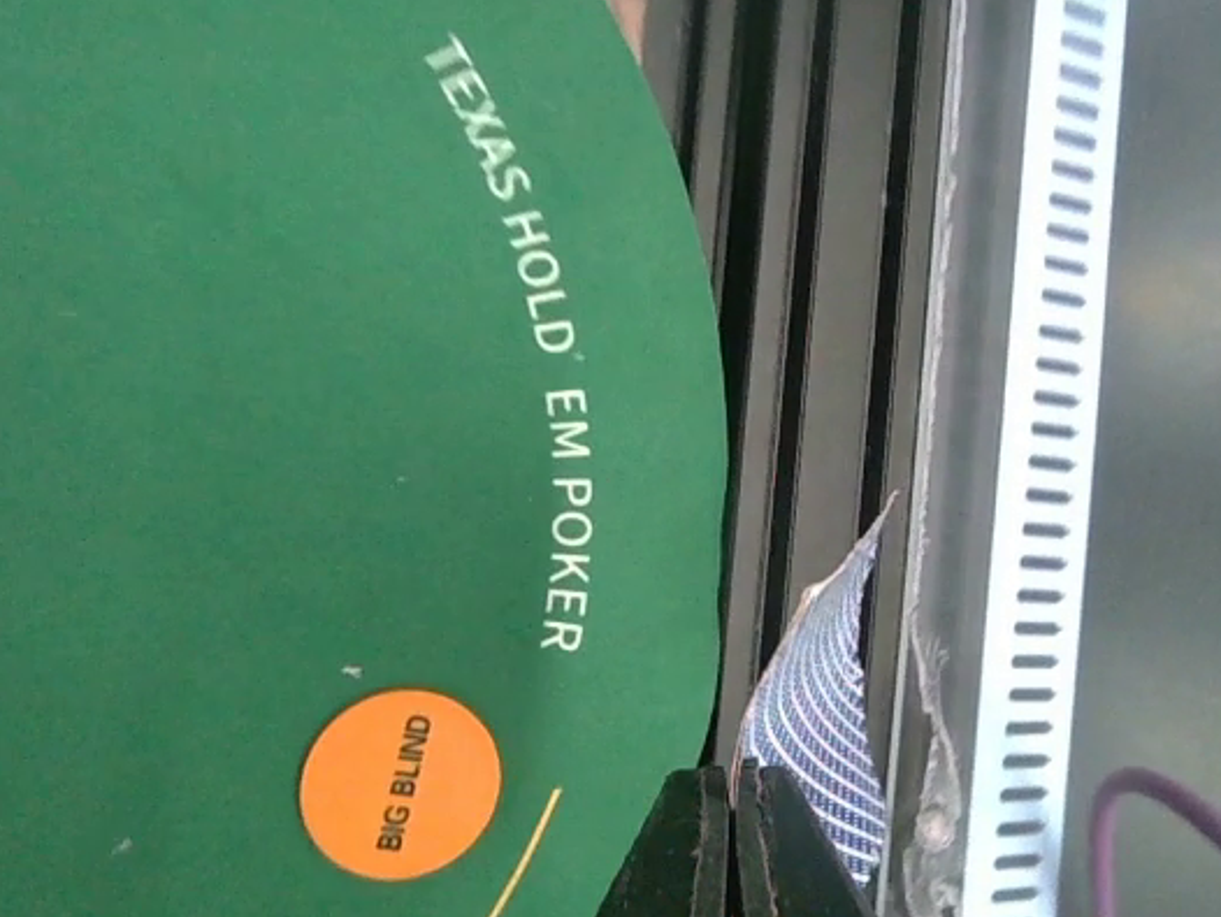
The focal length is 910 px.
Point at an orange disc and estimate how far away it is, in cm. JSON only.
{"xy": [400, 783], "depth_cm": 23.2}
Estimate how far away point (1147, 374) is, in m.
0.32
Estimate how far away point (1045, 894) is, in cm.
30.3
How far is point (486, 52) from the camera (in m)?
0.24
